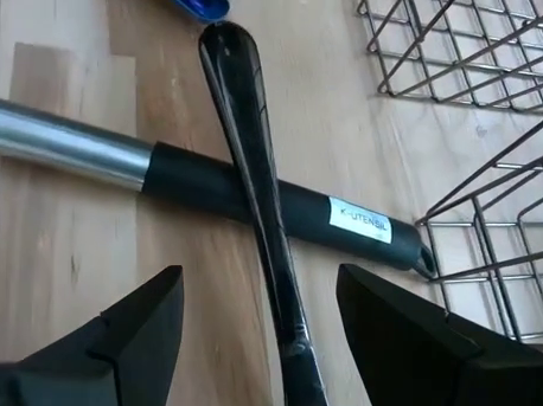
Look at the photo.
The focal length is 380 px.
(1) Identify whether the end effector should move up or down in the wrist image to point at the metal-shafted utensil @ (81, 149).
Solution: Up.
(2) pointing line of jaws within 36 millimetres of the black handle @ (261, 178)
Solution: Yes.
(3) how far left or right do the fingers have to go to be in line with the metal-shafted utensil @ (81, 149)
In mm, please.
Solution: Left 52 millimetres.
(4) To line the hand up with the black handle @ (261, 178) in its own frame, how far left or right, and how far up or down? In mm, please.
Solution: Left 1 millimetre / up 25 millimetres.
